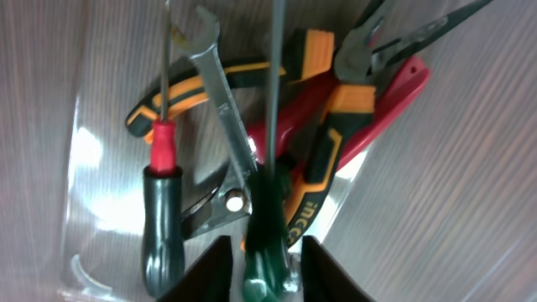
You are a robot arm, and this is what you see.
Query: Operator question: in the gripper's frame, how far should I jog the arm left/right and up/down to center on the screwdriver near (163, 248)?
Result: It's 4.8cm left and 2.3cm down.
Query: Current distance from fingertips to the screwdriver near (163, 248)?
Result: About 5.7cm from the screwdriver near (163, 248).
